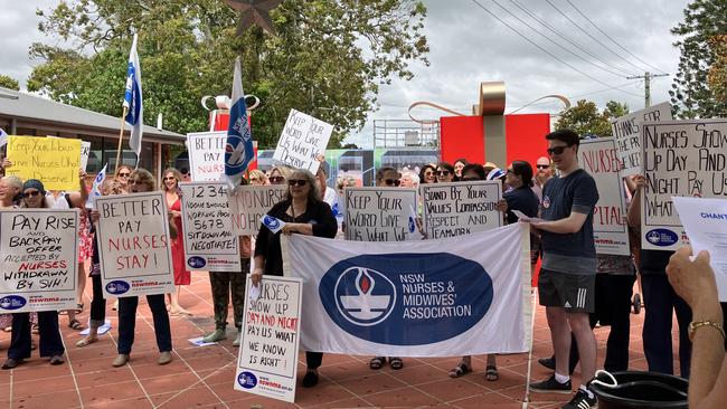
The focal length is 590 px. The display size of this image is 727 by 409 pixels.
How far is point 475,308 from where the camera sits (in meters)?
4.61

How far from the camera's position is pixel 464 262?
15.1ft

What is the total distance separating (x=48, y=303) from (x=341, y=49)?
20205mm

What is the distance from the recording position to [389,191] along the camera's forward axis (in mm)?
5484

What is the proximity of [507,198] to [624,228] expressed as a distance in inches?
39.1

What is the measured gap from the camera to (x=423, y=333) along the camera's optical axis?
464 cm

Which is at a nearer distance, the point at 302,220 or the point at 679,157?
the point at 679,157

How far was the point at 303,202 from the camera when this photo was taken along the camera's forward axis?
506 centimetres

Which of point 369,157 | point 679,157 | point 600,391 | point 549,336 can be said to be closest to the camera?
point 600,391

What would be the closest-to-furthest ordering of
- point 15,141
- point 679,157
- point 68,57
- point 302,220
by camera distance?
point 679,157 → point 302,220 → point 15,141 → point 68,57

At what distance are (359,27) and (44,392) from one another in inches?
825

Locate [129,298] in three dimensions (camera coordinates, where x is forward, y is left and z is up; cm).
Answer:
(566, 224, -90)

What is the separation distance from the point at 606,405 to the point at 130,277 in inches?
183

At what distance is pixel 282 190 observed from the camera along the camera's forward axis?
5770mm

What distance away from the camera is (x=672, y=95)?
147 feet

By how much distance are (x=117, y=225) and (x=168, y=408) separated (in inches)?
79.2

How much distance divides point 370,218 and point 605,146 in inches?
88.4

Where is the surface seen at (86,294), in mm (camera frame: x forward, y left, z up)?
(9016, 4212, -1370)

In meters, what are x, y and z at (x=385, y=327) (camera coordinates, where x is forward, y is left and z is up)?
(4.68, -0.17, -0.98)

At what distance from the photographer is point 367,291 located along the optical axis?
471cm

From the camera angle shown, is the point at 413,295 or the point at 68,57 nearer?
the point at 413,295

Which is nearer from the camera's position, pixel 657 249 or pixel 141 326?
pixel 657 249

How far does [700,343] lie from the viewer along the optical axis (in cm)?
147
